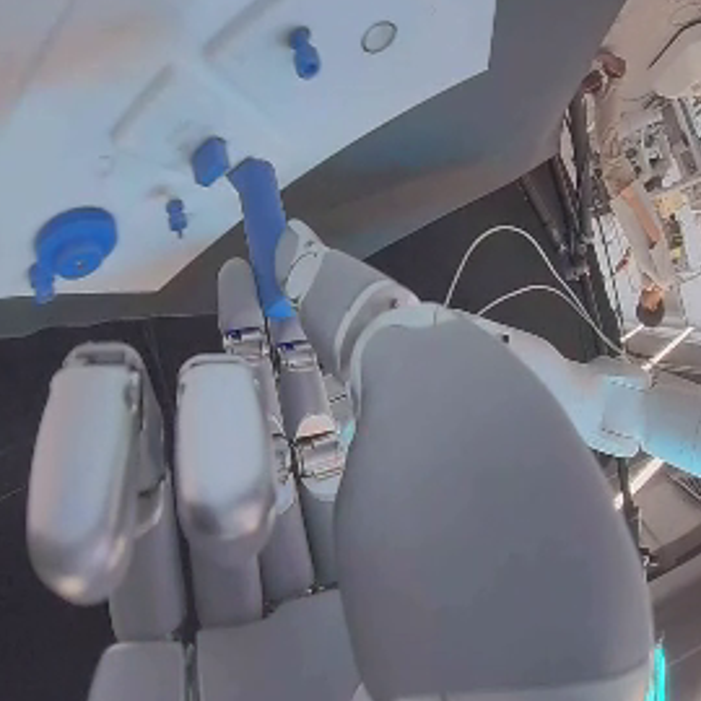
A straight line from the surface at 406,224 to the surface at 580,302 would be 15.7 in long.
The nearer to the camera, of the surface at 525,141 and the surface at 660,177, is the surface at 525,141.
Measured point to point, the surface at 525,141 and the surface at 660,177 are 126.8 in apart.
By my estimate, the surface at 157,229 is 10.7 in from the camera.
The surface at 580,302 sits 25.4 in from the camera.
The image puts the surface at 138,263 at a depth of 12.0 in.
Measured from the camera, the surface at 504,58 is 9.7 in away.
